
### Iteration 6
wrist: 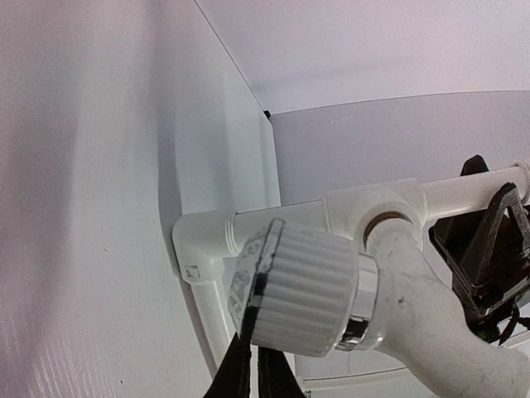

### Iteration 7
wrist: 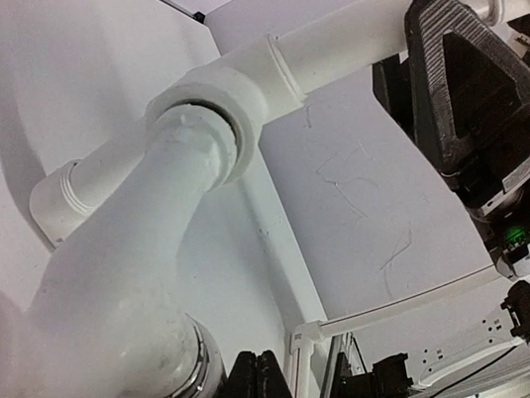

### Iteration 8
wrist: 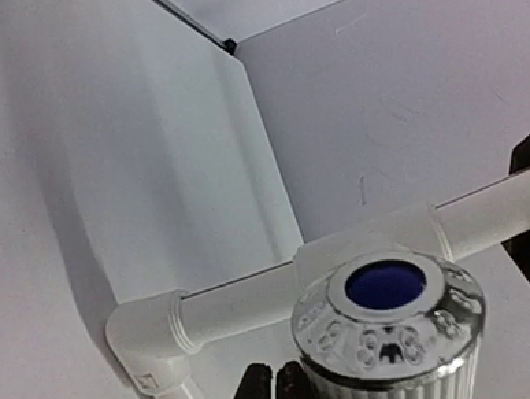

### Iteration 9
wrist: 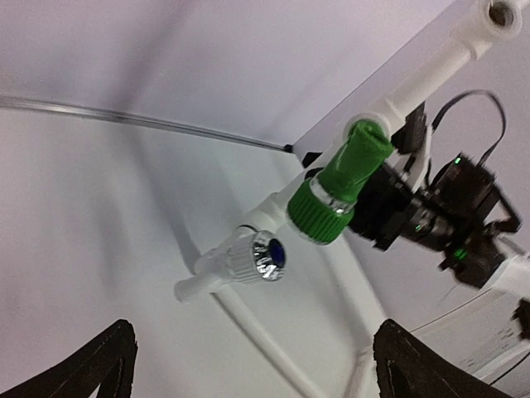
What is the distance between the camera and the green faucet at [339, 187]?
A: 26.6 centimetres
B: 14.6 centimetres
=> B
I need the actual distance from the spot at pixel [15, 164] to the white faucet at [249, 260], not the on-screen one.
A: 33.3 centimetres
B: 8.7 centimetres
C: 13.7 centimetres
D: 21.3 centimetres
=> A
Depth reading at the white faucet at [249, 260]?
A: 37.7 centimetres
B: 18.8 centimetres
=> B
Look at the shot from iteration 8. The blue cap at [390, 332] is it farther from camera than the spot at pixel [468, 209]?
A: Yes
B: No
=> B
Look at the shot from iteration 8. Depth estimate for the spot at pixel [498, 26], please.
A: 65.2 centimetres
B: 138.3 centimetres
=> A
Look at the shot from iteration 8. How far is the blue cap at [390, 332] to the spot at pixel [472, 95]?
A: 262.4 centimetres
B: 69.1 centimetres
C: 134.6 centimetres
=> B
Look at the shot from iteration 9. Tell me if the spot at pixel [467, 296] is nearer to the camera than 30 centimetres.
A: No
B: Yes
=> A
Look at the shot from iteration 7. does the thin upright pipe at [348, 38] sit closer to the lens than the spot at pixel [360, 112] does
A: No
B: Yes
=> B
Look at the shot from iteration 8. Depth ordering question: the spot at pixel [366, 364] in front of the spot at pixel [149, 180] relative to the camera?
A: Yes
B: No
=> A
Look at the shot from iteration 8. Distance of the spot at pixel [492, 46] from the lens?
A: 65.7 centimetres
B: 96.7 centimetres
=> A
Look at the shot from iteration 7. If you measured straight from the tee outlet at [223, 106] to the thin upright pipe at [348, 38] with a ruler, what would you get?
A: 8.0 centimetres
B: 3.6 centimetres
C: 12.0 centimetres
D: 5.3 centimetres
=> D
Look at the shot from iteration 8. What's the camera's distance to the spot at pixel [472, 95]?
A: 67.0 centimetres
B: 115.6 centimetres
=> A
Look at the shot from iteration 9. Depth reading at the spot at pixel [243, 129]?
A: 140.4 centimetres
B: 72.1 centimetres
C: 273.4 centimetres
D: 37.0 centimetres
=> B
